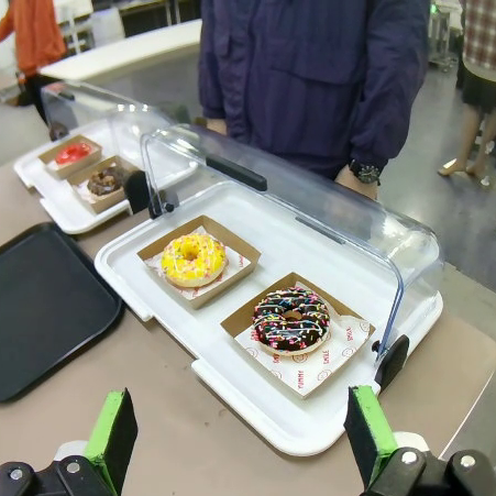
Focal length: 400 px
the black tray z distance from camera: 0.559 m.
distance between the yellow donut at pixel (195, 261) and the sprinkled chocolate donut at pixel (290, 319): 0.171 m.
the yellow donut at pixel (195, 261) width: 0.095 m.
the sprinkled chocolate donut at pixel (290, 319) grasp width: 0.091 m.
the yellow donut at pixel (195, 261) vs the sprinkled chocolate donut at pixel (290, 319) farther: The yellow donut.
